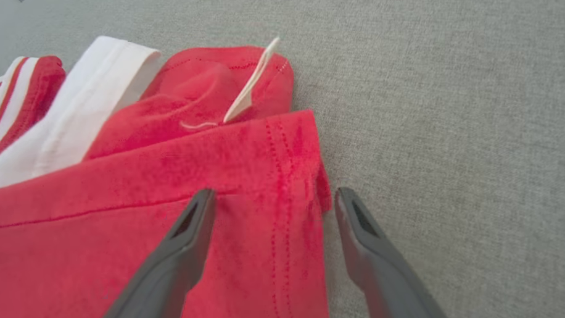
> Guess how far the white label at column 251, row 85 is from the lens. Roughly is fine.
The depth is 0.14 m.
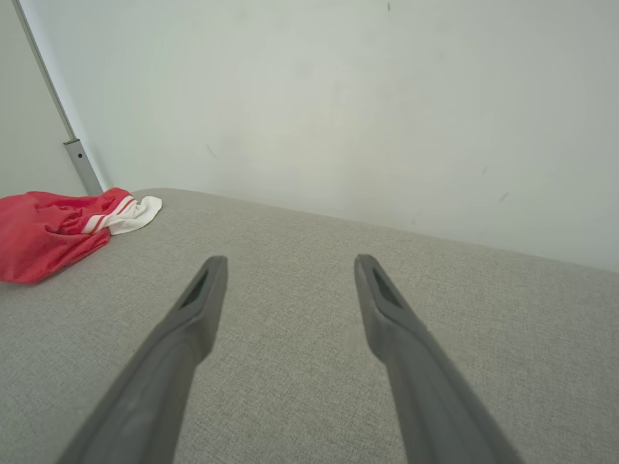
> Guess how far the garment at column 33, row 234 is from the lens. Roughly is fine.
The depth is 0.32 m.
